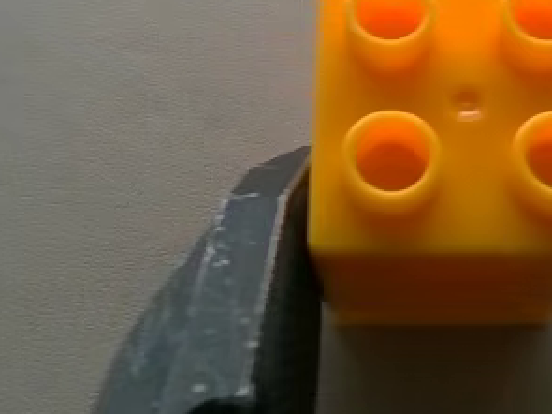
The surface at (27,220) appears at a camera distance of 0.113 m.
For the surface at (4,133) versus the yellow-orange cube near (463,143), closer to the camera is the yellow-orange cube near (463,143).
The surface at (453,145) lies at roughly 0.077 m from the camera.
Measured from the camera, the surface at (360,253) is 0.075 m away.
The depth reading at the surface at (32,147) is 0.118 m.
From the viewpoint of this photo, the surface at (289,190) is 0.085 m away.
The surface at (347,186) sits 0.075 m from the camera.
